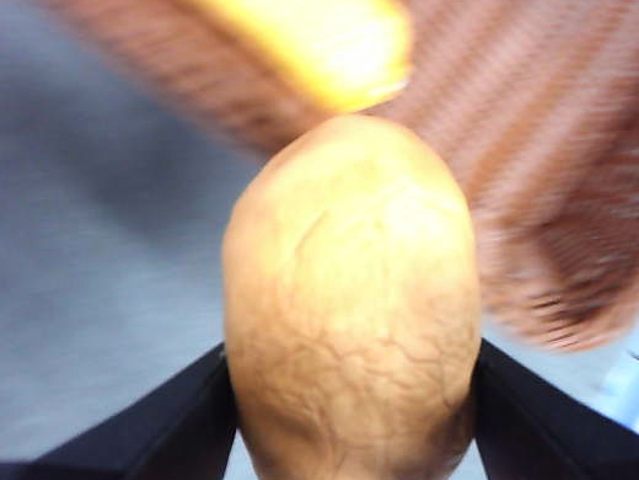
Camera distance of the spot at (258, 318)? [centimeters] Format: JSON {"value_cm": 11.9}
Please verify whether the lens is less than 6 centimetres from the spot at (253, 277). Format: JSON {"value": false}
What's the z-distance of the spot at (553, 234) from the camera? [centimeters] Format: JSON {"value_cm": 28.8}
